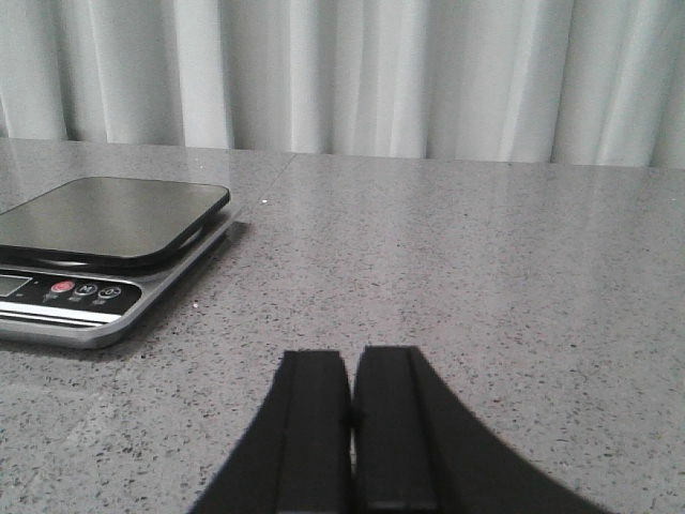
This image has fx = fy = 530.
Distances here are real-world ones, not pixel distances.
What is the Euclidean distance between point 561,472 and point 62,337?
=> 9.8 inches
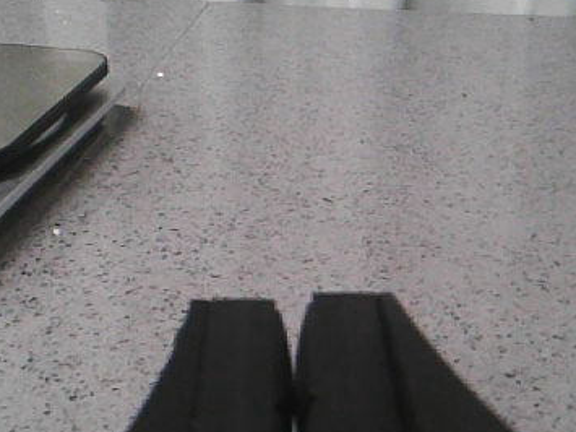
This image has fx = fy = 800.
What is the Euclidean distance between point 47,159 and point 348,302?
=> 10.5 inches
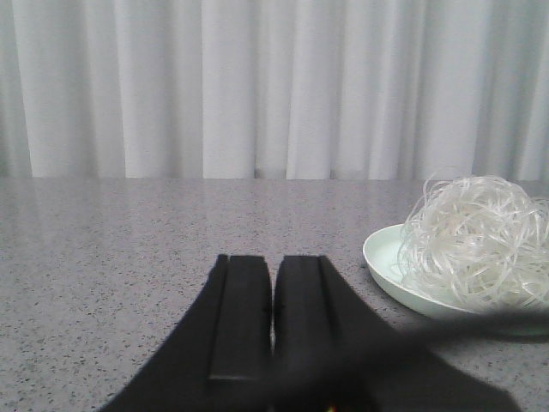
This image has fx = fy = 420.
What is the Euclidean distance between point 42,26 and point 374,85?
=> 21.3 inches
